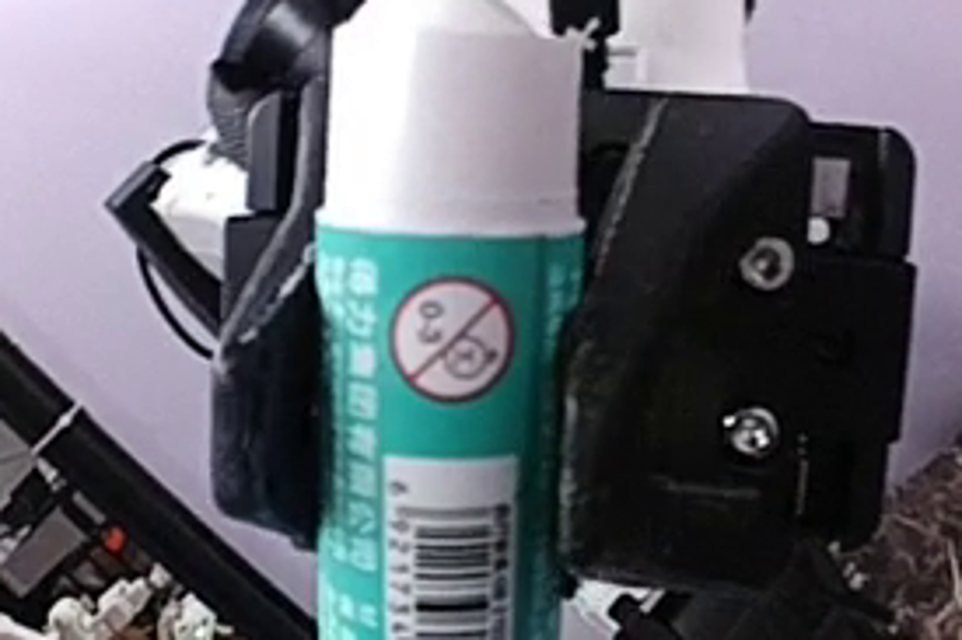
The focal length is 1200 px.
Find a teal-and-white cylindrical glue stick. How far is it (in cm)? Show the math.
Pixel: (449, 264)
Edge pixels: (327, 436), (554, 449)
Size in the image = √((554 - 327)² + (449 - 436)²) = 227 px
Physical size ≈ 1.9 cm
Depth = focal length × physical size / size in the image = 1200 × 1.9 / 227 = 10.0 cm
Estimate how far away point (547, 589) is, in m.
0.105
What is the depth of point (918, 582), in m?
0.608
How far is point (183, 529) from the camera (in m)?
0.697
